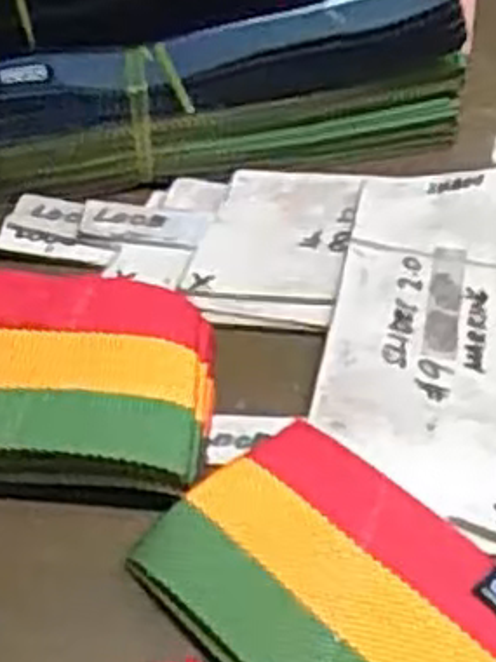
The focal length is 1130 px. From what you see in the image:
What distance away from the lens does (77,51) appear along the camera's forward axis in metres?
0.461

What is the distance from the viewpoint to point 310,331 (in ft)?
1.427

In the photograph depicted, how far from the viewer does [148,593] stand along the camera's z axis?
1.158 feet

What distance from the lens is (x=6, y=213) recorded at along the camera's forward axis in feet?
1.533

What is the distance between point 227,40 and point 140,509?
8.18 inches

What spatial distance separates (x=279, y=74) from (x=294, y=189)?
50 mm

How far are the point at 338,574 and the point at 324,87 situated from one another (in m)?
0.228

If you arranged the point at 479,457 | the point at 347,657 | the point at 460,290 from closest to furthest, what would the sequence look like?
1. the point at 347,657
2. the point at 479,457
3. the point at 460,290

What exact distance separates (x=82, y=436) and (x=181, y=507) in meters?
0.039

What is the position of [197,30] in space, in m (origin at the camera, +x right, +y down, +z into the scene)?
(-0.021, -0.127, 0.470)

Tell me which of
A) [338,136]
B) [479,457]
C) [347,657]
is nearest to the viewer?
[347,657]

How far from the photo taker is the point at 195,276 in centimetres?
44.9

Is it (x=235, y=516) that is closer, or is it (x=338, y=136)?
(x=235, y=516)

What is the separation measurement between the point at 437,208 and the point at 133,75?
138 mm

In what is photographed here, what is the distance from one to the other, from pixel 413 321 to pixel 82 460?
14.1 centimetres

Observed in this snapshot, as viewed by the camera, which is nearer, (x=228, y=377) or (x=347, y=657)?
(x=347, y=657)

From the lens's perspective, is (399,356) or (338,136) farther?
(338,136)

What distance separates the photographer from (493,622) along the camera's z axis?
0.342m

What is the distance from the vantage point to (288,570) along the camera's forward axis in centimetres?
35.2

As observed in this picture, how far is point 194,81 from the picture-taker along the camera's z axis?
47.5 centimetres

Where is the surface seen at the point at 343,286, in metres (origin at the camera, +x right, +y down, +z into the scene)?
(0.037, -0.018, 0.445)

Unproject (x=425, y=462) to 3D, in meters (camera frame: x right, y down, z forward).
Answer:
(0.059, 0.043, 0.389)

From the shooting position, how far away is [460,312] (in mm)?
440
